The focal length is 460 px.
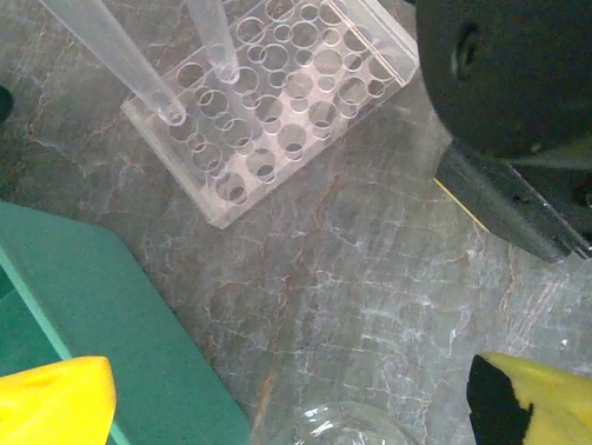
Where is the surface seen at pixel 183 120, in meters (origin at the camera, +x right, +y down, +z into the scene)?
(-0.060, -0.054, 0.242)

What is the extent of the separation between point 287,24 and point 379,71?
6.1 cm

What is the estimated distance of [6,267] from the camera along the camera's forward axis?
0.414 feet

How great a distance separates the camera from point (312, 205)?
252 millimetres

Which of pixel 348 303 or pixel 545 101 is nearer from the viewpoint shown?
pixel 545 101

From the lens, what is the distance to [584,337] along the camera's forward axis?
0.799 ft

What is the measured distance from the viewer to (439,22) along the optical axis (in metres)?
0.063

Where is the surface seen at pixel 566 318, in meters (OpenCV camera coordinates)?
(0.140, 0.050, 0.245)

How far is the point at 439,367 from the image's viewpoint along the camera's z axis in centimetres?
24.3

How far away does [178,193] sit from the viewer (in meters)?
0.254

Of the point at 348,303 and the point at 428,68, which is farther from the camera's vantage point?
the point at 348,303

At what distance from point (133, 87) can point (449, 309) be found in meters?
0.190

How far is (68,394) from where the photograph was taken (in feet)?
0.255

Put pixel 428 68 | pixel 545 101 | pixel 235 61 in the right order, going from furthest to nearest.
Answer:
pixel 235 61, pixel 428 68, pixel 545 101

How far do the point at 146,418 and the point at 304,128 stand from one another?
0.164 metres

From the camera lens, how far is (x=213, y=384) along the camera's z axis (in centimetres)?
22.1

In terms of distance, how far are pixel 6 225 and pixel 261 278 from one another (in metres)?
0.135

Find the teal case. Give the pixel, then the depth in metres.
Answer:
(52,313), 0.129 metres
